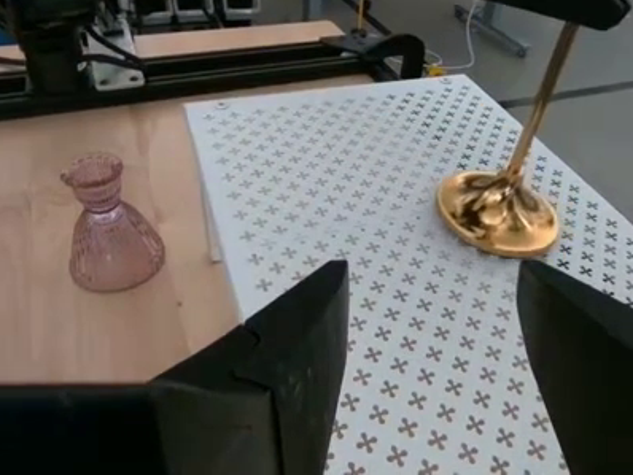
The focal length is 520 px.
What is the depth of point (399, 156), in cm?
31.6
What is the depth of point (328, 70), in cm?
67.2
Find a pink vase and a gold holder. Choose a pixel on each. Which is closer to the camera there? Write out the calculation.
Pink vase: at (118, 251), depth ≈ 37.3 cm
Gold holder: at (497, 213), depth ≈ 26.5 cm
Depths: 26.5 < 37.3
Answer: gold holder
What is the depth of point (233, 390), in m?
0.056
